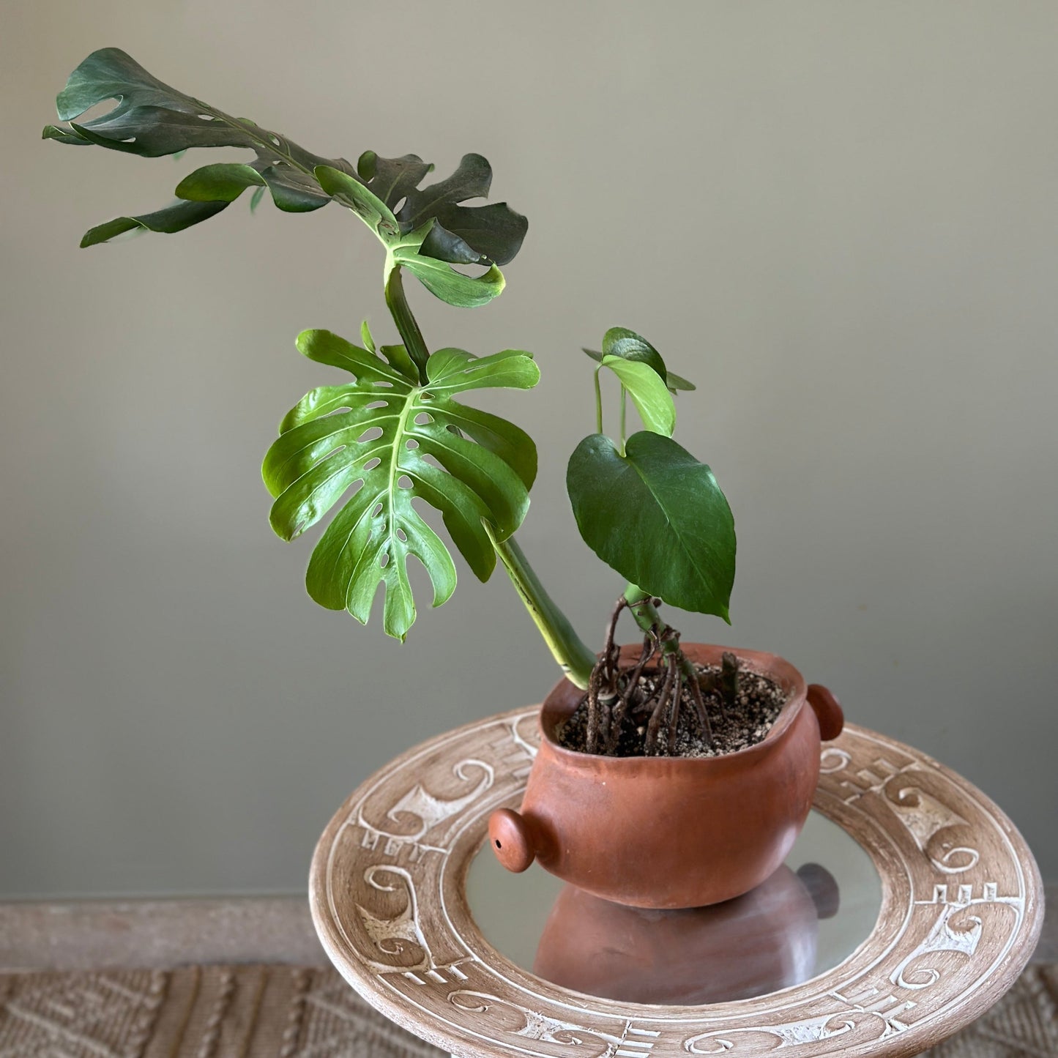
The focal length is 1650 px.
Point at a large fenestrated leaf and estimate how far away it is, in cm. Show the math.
Location: (293, 179)
Edges: (56, 102), (518, 251)
Size in pixels = √((518 - 56)² + (251 - 102)²) = 485 px
Actual size ≈ 36.3 cm
Distance = focal length × actual size / size in pixels = 1650 × 36.3 / 485 = 123.5 cm
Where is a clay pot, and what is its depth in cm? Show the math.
Location: (670, 802)
Edges: (495, 853), (838, 732)
Size in pixels = √((838 - 495)² + (853 - 732)²) = 364 px
Actual size ≈ 28.9 cm
Distance = focal length × actual size / size in pixels = 1650 × 28.9 / 364 = 131.0 cm
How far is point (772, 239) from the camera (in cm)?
182.0
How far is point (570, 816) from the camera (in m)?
1.313
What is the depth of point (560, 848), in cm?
132.4
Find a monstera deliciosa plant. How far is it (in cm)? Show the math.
Location: (425, 408)
Edges: (107, 47), (705, 735)
Size in pixels = √((705 - 107)² + (735 - 47)²) = 912 px
Actual size ≈ 69.3 cm
Distance = focal length × actual size / size in pixels = 1650 × 69.3 / 912 = 125.4 cm
